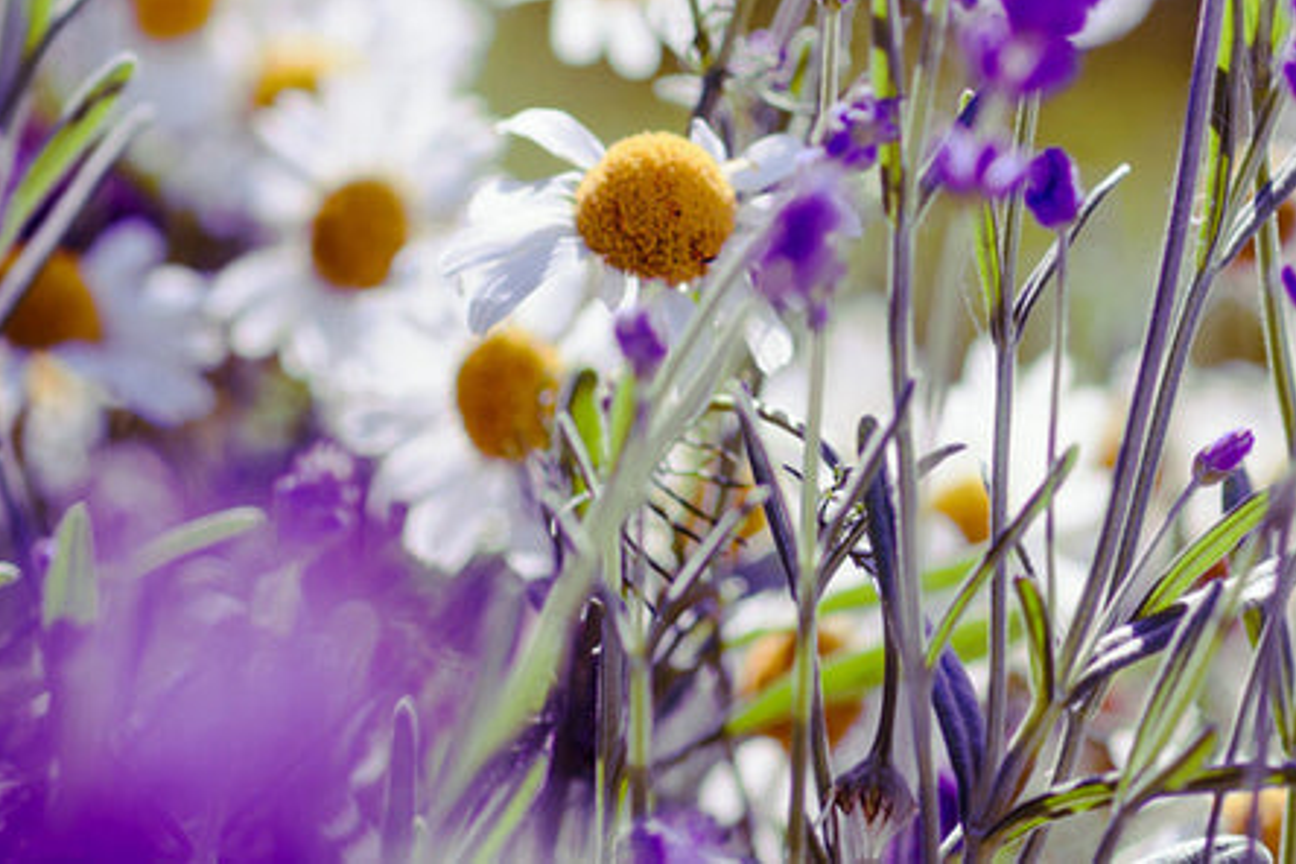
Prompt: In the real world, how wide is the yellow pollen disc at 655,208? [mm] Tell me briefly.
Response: In reality, the yellow pollen disc at 655,208 is 14 mm wide.

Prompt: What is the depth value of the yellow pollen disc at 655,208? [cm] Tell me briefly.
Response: The camera is separated from the yellow pollen disc at 655,208 by 28.7 cm.

